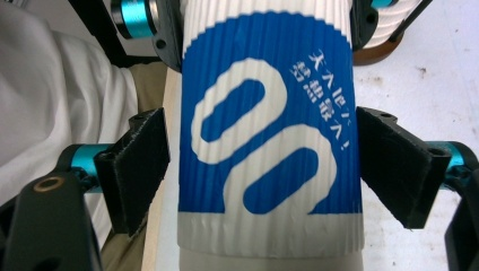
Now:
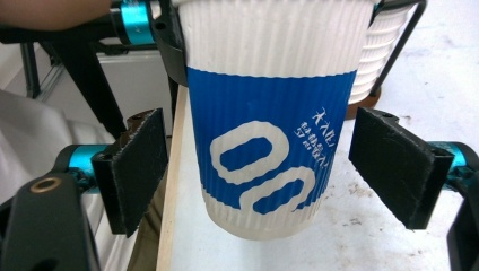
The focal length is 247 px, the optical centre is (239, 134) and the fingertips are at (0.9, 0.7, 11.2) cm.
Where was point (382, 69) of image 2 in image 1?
[411, 11]
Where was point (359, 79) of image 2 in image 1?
[383, 21]
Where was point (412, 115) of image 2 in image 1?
[429, 68]
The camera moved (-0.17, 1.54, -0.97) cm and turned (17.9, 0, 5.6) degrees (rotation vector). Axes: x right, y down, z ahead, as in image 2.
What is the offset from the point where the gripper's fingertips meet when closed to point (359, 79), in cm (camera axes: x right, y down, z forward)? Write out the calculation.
In image 1: (383, 21)
Lens distortion: small
Without the rotation = (383, 21) rotated by (-17.9, 0, -5.6) degrees = (363, 93)
Disparity in y = 93 − 79 = 14 px
Pixels from centre = 93 − 134 = -41 px
Depth = (focal length × move down − pixels from centre × move ahead) / disparity = (247 × 1.54 − (-41) × (-0.97)) / 14 = (380.38 − 39.77) / 14 = 340.61 / 14 = 24.3 cm
Right of the camera ≈ 12.0 cm
Down from the camera ≈ -5.5 cm
Offset = (right, down, depth) − fingertips = (12.0, -5.5, 24.3) − (0.9, 0.7, 11.2) = (11.1, -6.2, 13.1) cm
Would closing now pinch that exact spot? no
